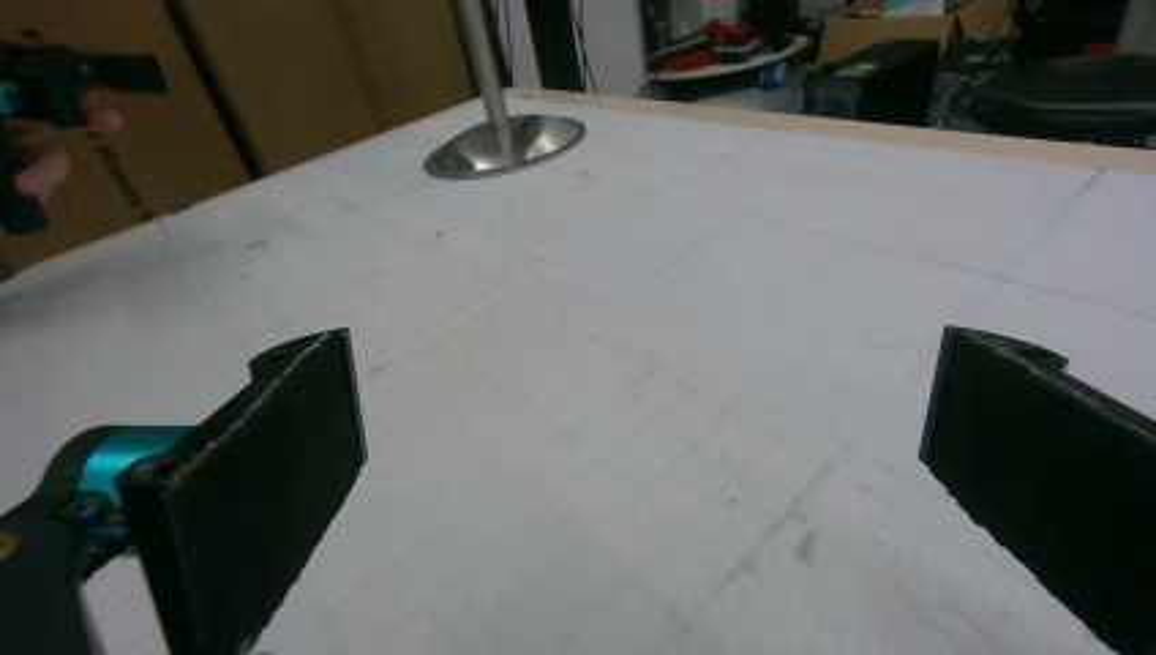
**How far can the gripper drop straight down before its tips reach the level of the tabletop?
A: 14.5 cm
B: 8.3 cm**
B: 8.3 cm

